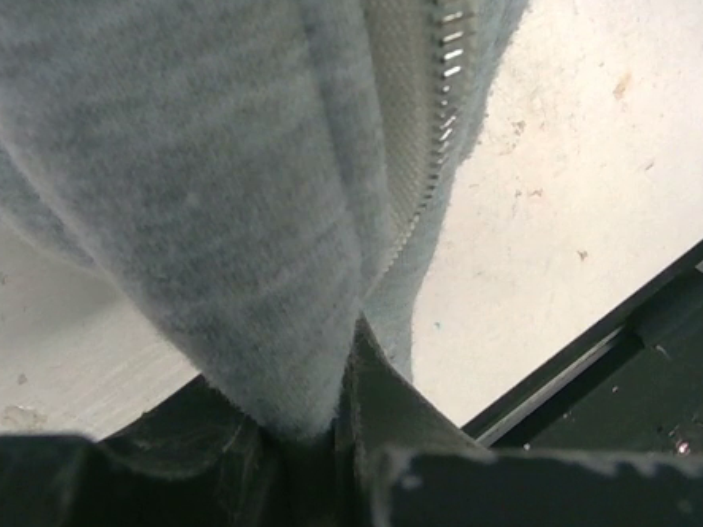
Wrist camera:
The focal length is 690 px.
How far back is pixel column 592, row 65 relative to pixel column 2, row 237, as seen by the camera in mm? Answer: Approximately 91 millimeters.
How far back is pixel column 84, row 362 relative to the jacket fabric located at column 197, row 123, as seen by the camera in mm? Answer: Approximately 121 millimeters.
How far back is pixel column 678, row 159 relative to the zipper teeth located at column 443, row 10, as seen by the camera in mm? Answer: Approximately 223 millimeters.
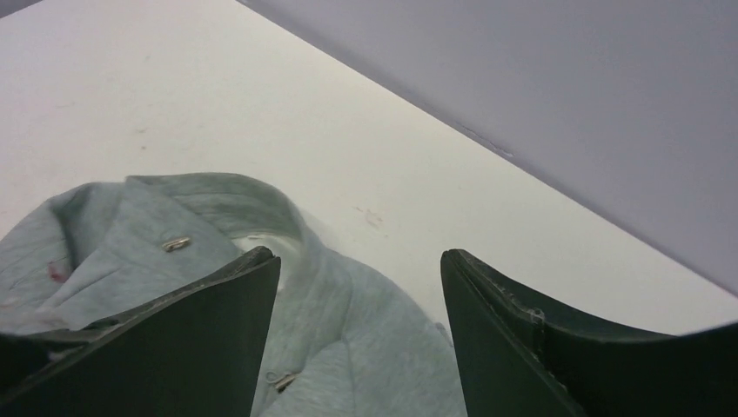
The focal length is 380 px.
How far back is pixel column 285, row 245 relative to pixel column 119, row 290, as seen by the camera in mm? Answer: Approximately 99 millimeters.
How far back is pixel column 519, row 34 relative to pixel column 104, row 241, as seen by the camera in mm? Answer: Approximately 91 millimeters.
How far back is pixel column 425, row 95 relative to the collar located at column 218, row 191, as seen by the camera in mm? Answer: Approximately 179 millimeters.
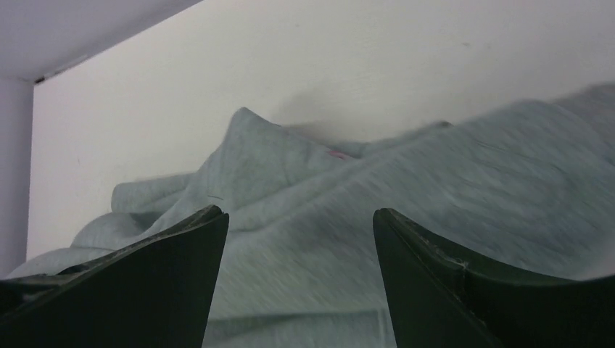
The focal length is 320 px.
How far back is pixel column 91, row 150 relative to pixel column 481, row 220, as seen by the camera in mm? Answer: Approximately 342 millimeters.
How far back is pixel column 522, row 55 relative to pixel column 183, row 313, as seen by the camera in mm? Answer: Approximately 149 millimeters.
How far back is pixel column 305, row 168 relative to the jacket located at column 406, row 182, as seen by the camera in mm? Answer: Approximately 47 millimeters.
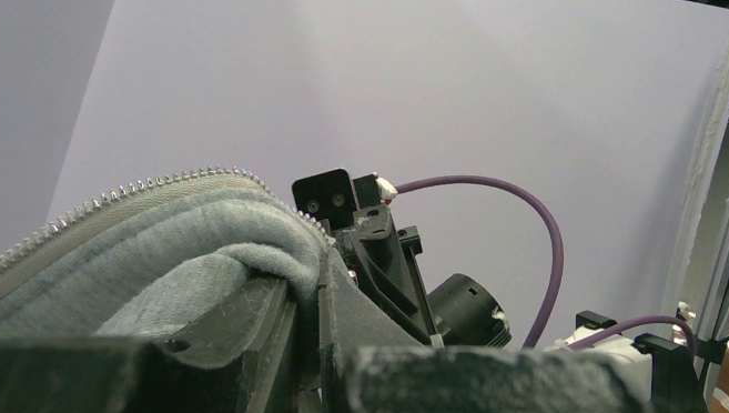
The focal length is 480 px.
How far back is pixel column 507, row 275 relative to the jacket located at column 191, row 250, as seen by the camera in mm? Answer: Approximately 707 millimeters.
